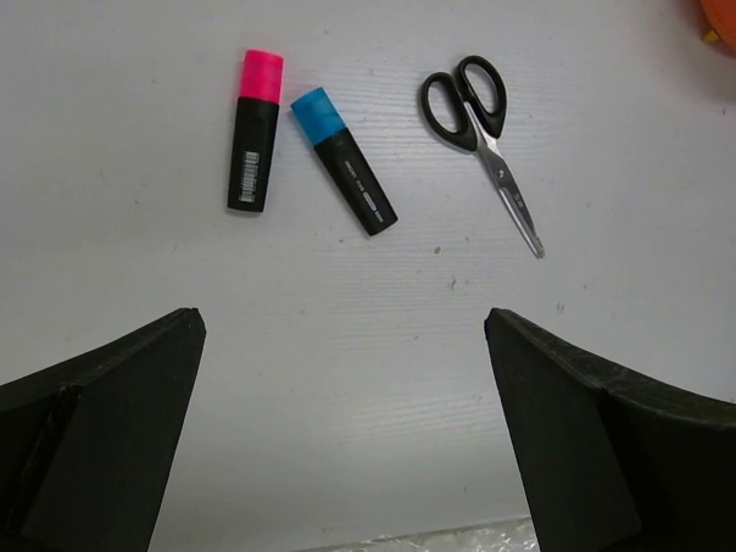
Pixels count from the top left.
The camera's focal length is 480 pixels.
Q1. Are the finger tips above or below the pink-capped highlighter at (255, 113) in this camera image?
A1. below

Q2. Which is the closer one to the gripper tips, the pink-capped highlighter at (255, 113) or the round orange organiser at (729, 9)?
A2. the pink-capped highlighter

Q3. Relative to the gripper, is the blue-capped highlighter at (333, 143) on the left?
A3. yes

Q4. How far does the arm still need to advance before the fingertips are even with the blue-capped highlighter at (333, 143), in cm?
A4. 18.2cm

